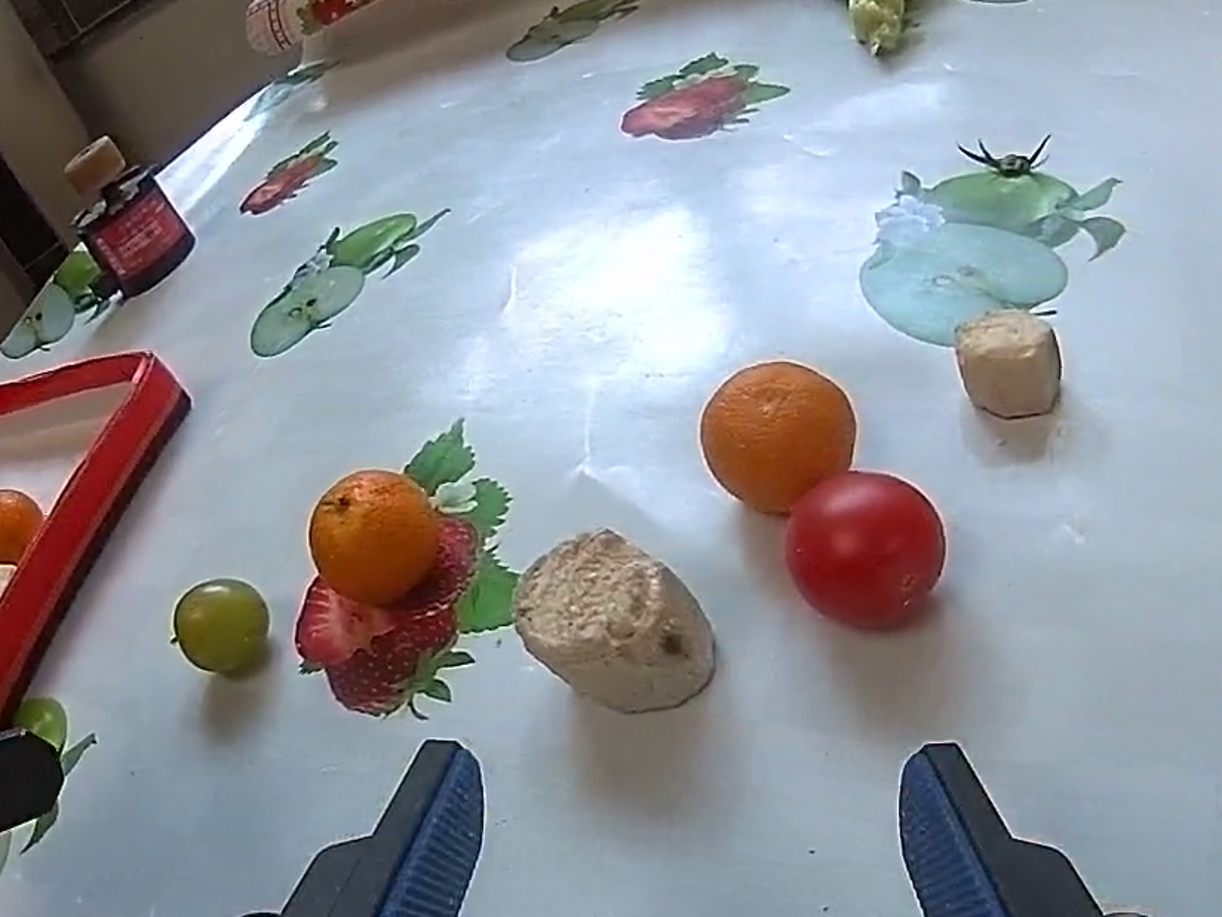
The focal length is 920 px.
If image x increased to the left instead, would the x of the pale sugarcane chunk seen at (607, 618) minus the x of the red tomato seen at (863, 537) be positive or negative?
positive
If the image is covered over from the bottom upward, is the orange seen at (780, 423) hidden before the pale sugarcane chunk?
no
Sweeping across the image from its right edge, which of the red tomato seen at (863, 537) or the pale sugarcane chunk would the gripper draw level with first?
the red tomato
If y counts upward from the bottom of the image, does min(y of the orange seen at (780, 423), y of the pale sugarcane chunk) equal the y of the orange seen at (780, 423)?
no
